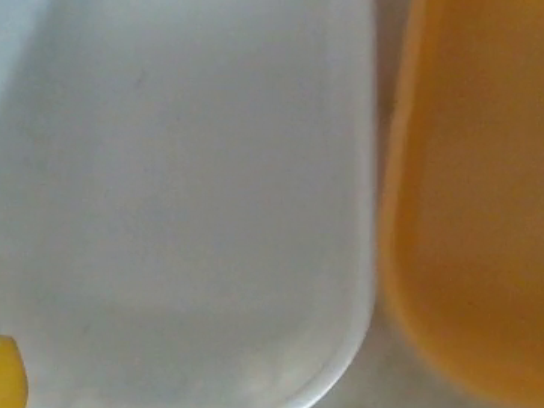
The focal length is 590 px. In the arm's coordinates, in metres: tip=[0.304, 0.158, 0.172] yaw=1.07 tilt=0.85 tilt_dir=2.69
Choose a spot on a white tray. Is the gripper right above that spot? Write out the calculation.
White tray: pixel (141, 198)
Going straight down, the gripper lands at: (328, 379)
Gap right in the picture ≈ -0.087 m
Gap up in the picture ≈ 0.080 m
Picture right, in the arm's axes = (cos(yaw), sin(yaw)) = (cos(1.07), sin(1.07)) = (0.480, 0.877)
Picture up, in the arm's axes = (-sin(yaw), cos(yaw)) = (-0.877, 0.480)
Move = gap right × picture right + gap up × picture up = -0.087 × (0.480, 0.877) + 0.080 × (-0.877, 0.480) = (-0.112, -0.038) m
New position = tip + move = (0.304, 0.158) + (-0.112, -0.038) = (0.192, 0.120) m
Length of the move = √((-0.112)² + (-0.038)²) = 0.118 m
Lined up (within 0.02 m)? 0.118 ≥ 0.02, so no
